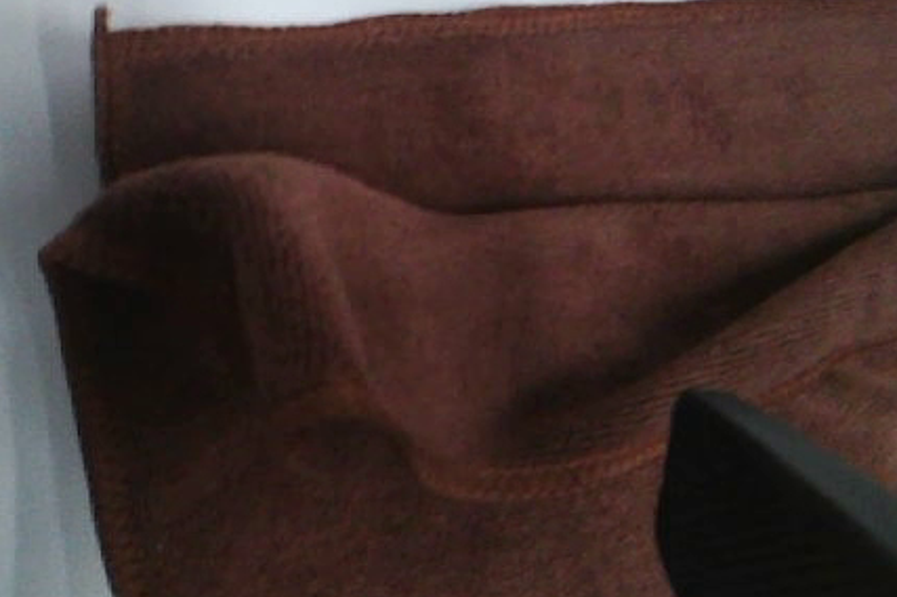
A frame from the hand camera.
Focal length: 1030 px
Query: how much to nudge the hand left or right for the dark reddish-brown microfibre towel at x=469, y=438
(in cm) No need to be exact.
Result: right 3 cm
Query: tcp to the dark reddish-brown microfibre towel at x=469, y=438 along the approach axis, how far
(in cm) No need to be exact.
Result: 5 cm
